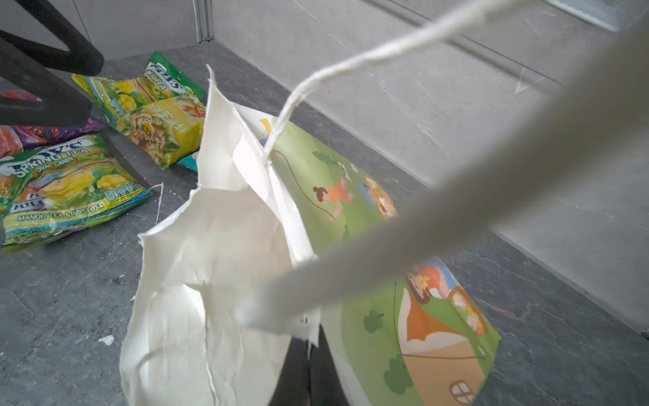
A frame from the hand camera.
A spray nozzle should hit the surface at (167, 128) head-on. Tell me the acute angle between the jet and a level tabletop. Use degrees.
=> About 76 deg
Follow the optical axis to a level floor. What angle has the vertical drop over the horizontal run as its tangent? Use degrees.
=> About 49 deg
